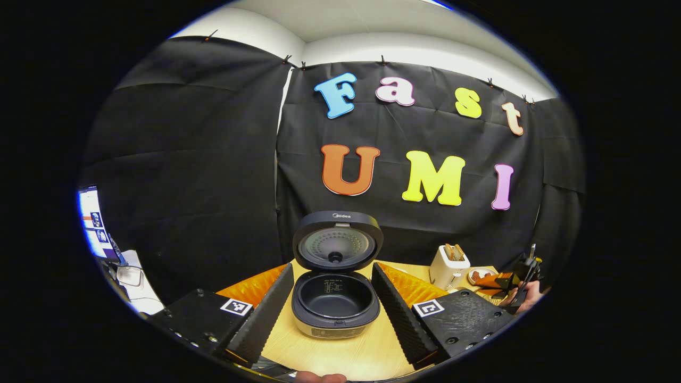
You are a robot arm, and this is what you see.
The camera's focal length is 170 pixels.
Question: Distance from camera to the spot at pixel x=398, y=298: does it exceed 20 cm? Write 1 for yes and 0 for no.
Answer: 0

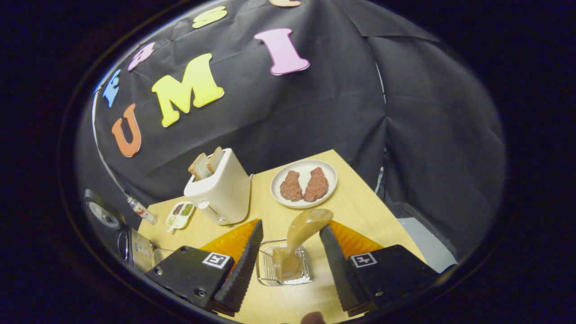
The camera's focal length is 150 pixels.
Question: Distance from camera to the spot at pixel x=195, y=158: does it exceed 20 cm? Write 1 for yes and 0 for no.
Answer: 1

